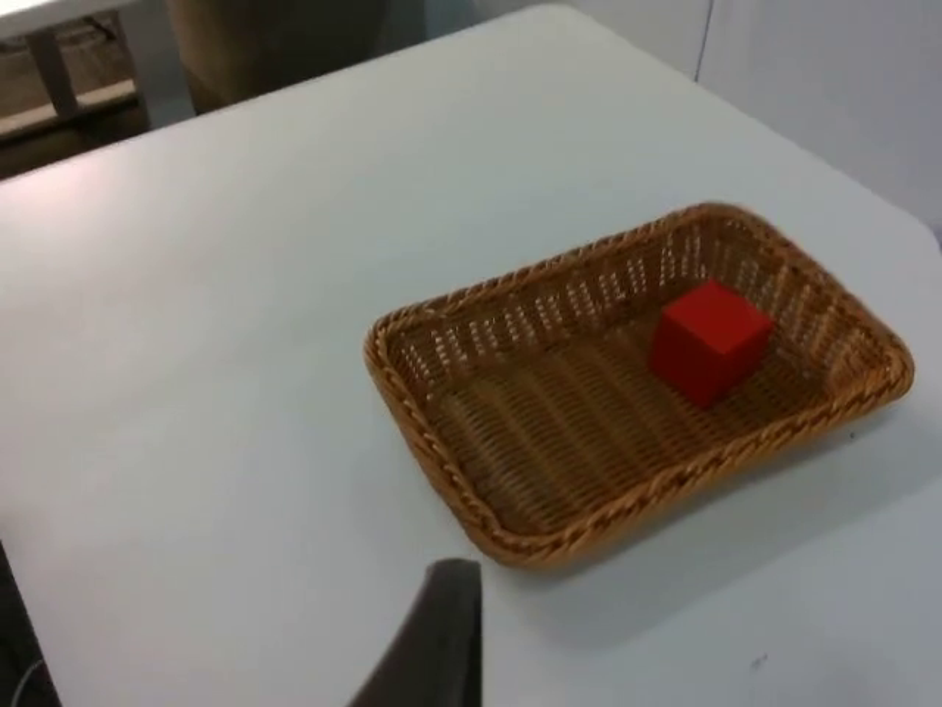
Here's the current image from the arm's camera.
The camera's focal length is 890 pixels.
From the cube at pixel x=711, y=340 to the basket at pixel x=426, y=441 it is 0.183 m.
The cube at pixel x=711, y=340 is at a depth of 0.536 m.
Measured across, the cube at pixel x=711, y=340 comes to 0.070 m.
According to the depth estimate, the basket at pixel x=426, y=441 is 0.492 m from the camera.
